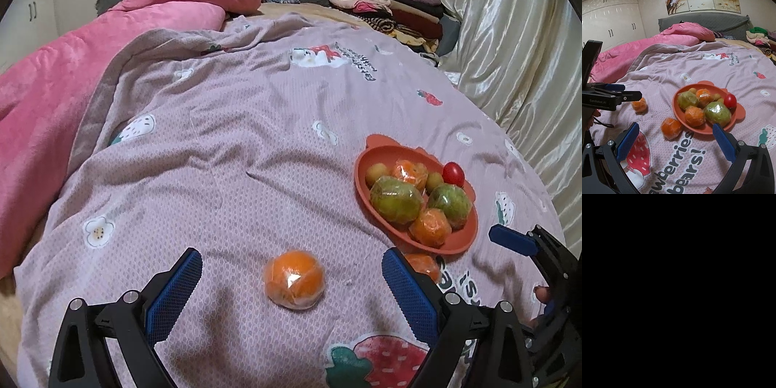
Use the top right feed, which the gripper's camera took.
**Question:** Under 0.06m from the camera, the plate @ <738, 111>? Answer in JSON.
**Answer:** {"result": false}

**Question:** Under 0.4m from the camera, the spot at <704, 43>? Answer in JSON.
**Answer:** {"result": false}

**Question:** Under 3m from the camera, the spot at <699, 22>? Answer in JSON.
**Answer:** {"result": true}

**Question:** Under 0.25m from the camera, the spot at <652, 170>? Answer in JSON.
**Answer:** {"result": true}

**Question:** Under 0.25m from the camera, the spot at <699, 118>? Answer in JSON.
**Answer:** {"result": true}

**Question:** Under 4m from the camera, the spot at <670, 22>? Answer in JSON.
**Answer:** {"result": true}

